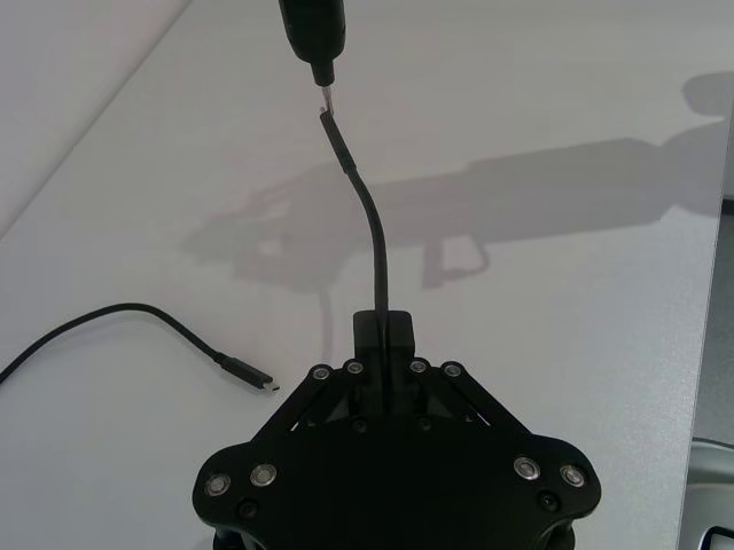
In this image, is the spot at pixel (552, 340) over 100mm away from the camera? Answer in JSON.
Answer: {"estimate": true}
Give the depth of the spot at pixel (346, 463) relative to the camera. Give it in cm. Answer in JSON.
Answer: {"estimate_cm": 10.1}
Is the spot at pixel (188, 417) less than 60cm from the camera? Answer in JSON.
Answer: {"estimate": true}
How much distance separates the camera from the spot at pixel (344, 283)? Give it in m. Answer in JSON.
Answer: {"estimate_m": 0.270}
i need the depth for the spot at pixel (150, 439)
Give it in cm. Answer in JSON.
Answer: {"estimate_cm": 24.4}
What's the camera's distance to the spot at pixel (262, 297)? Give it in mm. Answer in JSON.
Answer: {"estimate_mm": 275}
